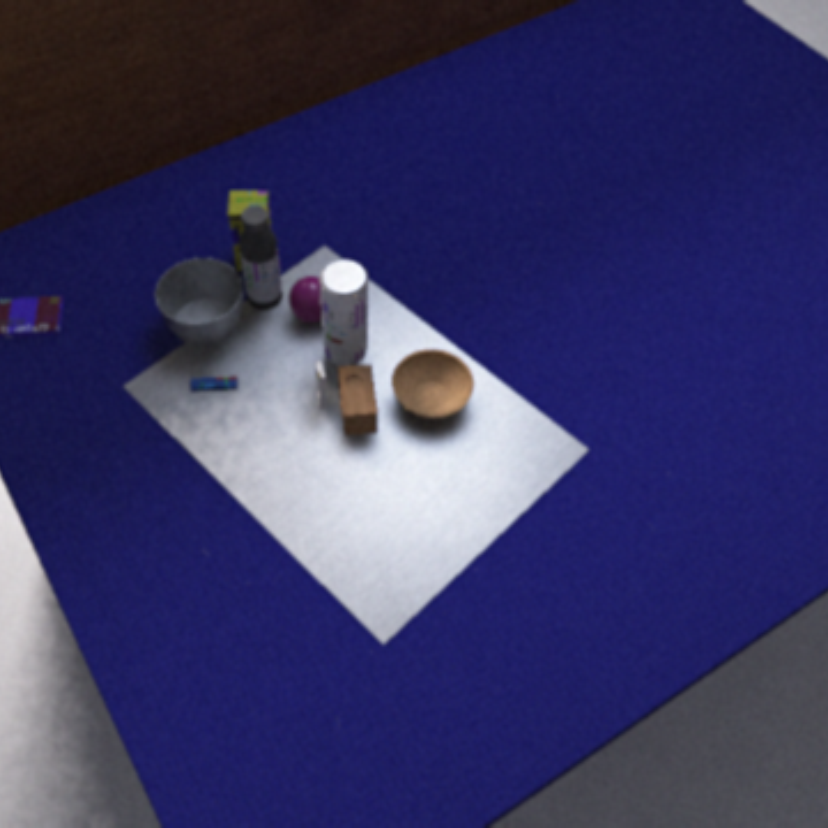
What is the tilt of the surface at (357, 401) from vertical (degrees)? 90°
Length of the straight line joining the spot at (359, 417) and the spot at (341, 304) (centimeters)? 13 cm
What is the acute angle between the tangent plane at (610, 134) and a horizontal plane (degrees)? 0°
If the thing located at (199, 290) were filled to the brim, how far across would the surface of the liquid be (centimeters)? 10 cm
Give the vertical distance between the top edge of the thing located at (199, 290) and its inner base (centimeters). 6 cm
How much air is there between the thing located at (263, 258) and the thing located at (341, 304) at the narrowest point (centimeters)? 9 cm
